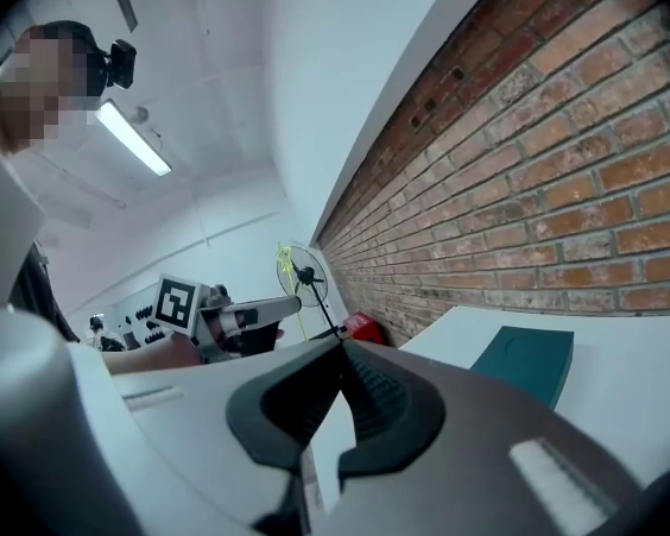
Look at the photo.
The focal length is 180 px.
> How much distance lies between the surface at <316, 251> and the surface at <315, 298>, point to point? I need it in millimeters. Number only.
747
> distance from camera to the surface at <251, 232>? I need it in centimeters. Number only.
258.4
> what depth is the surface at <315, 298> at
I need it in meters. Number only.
2.284
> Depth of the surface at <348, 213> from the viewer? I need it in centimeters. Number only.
117.1
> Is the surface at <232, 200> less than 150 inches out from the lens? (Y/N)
Y
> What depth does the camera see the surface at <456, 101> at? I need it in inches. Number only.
10.8
